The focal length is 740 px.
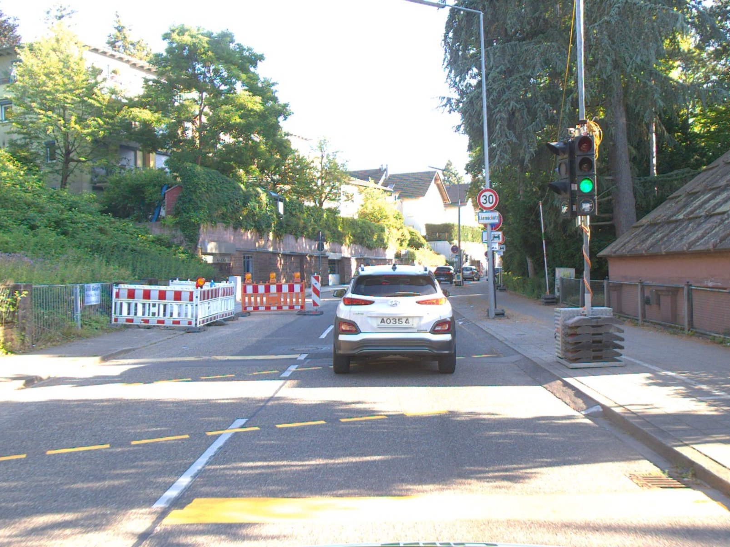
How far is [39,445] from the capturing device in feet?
23.2

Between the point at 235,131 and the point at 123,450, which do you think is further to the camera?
the point at 235,131

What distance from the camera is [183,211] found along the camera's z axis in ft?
119

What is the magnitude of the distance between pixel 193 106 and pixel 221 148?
324 centimetres

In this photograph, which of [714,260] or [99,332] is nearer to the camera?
[714,260]

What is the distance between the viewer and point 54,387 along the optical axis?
10652 millimetres

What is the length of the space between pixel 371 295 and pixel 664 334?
6992 mm

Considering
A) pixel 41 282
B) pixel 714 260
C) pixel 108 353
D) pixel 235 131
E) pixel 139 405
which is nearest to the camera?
pixel 139 405

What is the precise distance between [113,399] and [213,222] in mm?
28691

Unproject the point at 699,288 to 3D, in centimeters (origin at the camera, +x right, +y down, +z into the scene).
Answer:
(773, 33, 1668)

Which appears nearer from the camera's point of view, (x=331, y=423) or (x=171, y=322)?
(x=331, y=423)

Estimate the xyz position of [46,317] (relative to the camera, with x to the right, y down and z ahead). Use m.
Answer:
(-6.78, 0.88, 16.07)

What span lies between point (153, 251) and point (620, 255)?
2023cm

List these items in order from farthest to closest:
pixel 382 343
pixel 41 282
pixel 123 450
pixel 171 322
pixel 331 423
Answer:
pixel 171 322, pixel 41 282, pixel 382 343, pixel 331 423, pixel 123 450

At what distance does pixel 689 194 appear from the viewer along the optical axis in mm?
21103

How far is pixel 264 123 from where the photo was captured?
1631 inches

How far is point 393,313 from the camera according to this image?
1004 cm

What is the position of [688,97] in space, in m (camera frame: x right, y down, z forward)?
(9.66, -5.01, 21.53)

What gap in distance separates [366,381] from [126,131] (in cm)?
3843

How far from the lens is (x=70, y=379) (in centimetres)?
1149

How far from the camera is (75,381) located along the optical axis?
1126 cm

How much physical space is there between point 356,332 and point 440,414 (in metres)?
2.49

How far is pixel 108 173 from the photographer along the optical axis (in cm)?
4309
